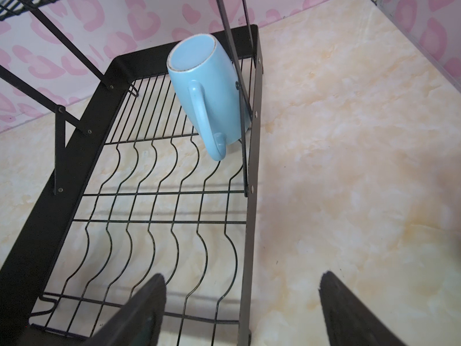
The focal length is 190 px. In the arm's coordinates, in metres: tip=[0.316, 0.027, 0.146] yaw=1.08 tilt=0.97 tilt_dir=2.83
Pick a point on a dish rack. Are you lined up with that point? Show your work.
Dish rack: pixel (141, 209)
Going straight down, the gripper lands at: (273, 284)
Offset right in the image ~ -0.177 m
Offset up in the image ~ 0.086 m
Image right, in the arm's axes = (cos(yaw), sin(yaw)) = (cos(1.08), sin(1.08)) = (0.471, 0.882)
Image up, in the arm's axes = (-sin(yaw), cos(yaw)) = (-0.882, 0.471)
Move = offset right * image right + offset up * image up = -0.177 * (0.471, 0.882) + 0.086 * (-0.882, 0.471) = (-0.159, -0.116) m
Target = tip + move = (0.316, 0.027) + (-0.159, -0.116) = (0.157, -0.089) m
Distance to move = sqrt((-0.159)**2 + (-0.116)**2) = 0.197 m
Lined up (within 0.02 m)? 0.197 >= 0.02, so no
